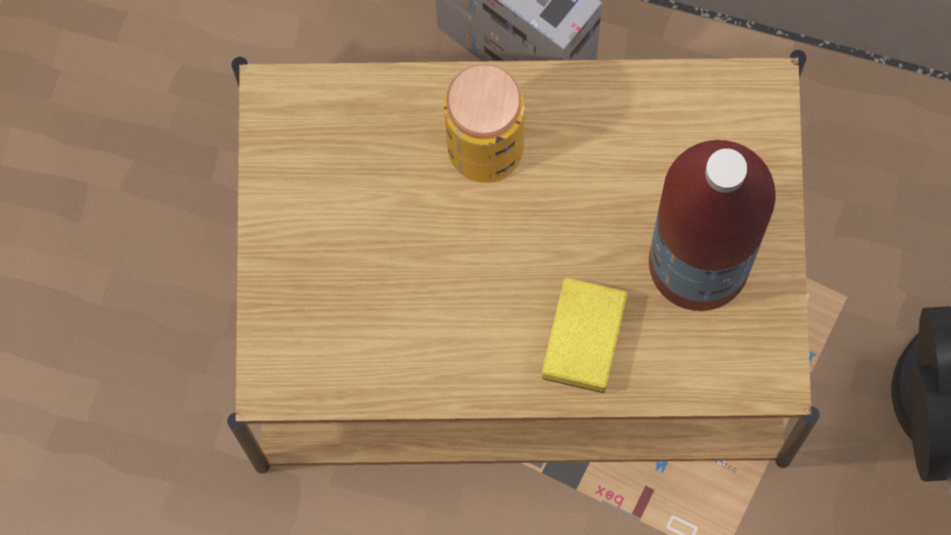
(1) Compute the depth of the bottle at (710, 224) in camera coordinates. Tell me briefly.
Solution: Depth: 2.11m.
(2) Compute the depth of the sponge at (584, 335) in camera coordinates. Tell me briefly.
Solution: Depth: 2.32m.
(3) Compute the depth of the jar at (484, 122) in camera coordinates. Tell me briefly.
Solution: Depth: 2.24m.
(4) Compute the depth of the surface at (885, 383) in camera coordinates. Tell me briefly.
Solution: Depth: 2.59m.
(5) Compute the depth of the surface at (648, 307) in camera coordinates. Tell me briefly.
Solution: Depth: 2.35m.
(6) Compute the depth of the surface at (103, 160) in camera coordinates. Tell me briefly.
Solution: Depth: 2.65m.
